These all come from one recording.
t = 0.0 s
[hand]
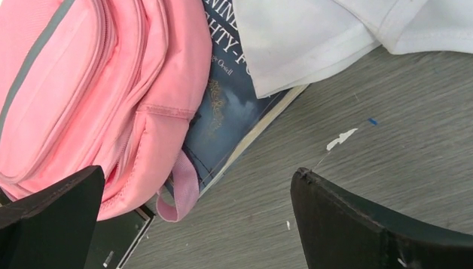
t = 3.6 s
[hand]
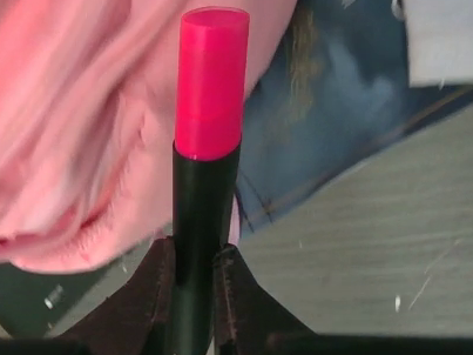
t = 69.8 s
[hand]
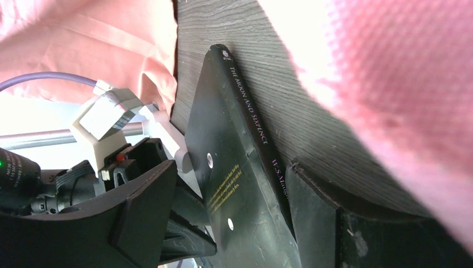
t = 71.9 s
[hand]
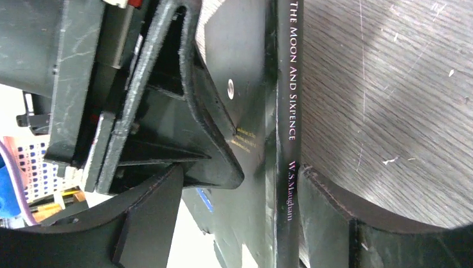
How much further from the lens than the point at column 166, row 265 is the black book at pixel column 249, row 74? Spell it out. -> four centimetres
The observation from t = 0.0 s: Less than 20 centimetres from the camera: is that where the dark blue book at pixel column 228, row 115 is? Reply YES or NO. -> NO
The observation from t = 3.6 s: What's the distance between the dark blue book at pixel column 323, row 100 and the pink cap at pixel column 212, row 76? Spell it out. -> ten centimetres
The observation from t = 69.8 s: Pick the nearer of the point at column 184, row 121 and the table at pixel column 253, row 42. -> the table at pixel column 253, row 42
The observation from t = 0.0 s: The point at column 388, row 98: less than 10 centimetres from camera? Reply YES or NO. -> NO
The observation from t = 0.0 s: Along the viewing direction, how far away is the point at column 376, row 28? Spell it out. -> twenty-two centimetres
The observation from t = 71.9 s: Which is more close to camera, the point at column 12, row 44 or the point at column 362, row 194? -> the point at column 12, row 44
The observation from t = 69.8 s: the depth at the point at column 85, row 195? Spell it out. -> twenty-three centimetres
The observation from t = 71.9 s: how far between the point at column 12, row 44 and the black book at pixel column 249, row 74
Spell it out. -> eleven centimetres
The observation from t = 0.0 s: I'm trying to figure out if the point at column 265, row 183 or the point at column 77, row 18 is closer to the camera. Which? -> the point at column 77, row 18
